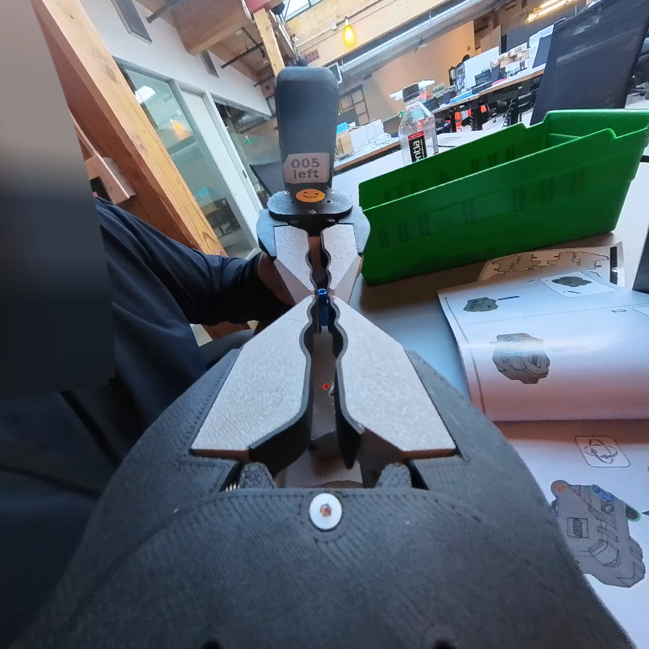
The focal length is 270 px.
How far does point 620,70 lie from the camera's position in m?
0.938

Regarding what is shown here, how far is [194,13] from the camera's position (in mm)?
3734

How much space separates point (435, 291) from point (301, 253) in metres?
0.188

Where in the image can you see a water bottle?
(417, 137)

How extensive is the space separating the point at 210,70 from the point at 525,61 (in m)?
4.807

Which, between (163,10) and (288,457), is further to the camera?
(163,10)

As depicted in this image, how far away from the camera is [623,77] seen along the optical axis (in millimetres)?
932

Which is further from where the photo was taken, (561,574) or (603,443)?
(603,443)

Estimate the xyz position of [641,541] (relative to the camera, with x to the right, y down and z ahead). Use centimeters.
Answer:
(13.0, 8.9, 11.2)

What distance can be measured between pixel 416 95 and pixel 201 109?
490.1 centimetres

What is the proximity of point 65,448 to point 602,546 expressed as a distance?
1.071ft

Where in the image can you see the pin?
[322, 309]

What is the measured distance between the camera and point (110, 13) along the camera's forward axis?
271.7 centimetres

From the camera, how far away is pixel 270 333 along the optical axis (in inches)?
4.10

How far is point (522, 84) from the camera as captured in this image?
2432 millimetres

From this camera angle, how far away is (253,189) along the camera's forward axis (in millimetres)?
4965

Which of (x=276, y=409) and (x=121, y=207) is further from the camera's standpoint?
(x=121, y=207)

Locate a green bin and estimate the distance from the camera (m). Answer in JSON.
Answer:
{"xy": [491, 210], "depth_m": 0.286}

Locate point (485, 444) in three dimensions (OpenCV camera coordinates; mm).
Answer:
(39, 29, 66)

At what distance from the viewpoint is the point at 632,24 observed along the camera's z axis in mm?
895
